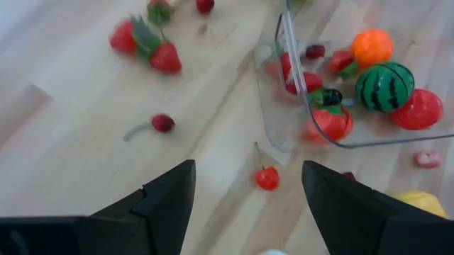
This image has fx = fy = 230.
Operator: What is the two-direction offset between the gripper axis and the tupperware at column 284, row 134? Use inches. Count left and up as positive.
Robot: (-2.2, -1.8)
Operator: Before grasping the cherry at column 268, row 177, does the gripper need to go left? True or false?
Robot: false
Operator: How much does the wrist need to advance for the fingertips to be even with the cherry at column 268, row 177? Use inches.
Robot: 4.5
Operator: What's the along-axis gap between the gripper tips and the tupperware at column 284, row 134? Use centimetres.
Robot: 16.1
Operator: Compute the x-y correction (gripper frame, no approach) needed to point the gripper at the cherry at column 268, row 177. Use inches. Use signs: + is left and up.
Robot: (-1.2, -2.9)
